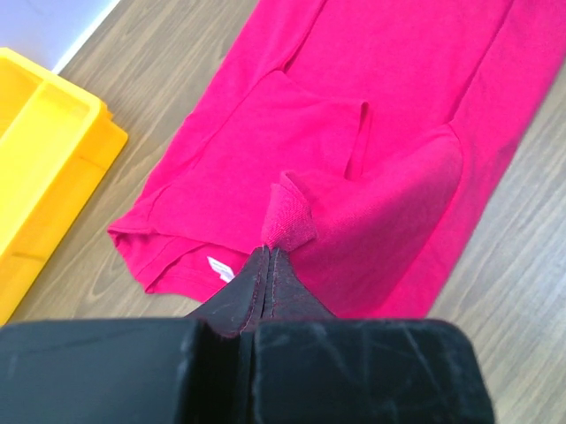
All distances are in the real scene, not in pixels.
The Euclidean distance from pixel (160, 30) to pixel (2, 304) measures 381 millimeters.
The Euclidean distance from pixel (248, 69) to pixel (384, 294) measures 271 millimeters.
The Euclidean distance from pixel (364, 109) to pixel (166, 48) measures 284 millimeters.
Depth comparison of pixel (248, 69) and pixel (160, 30): the farther is pixel (160, 30).
The camera is separated from pixel (2, 304) by 375 millimeters.
The distance between the lens and pixel (364, 109) is 312 millimeters.
The distance between the lens and pixel (384, 294) is 265 millimeters.
